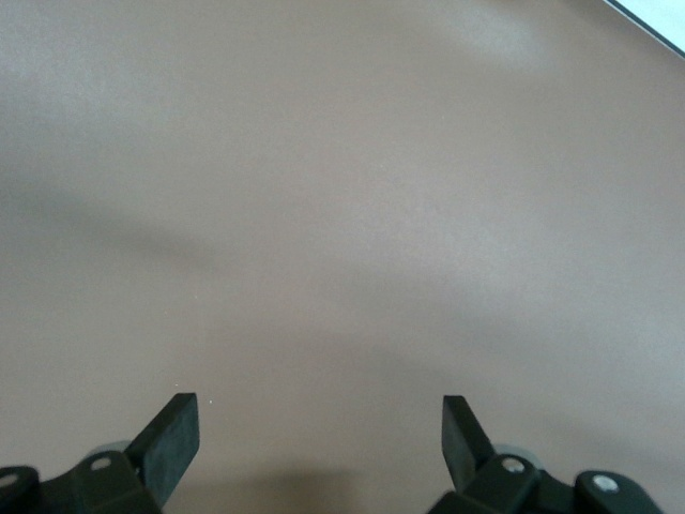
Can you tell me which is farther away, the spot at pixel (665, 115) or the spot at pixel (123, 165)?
the spot at pixel (665, 115)
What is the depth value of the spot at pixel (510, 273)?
17.2 inches
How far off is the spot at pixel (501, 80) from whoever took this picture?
15.5 inches
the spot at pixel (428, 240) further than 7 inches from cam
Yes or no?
yes
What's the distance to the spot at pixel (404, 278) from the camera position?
16.2 inches
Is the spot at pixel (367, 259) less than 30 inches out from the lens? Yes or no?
yes
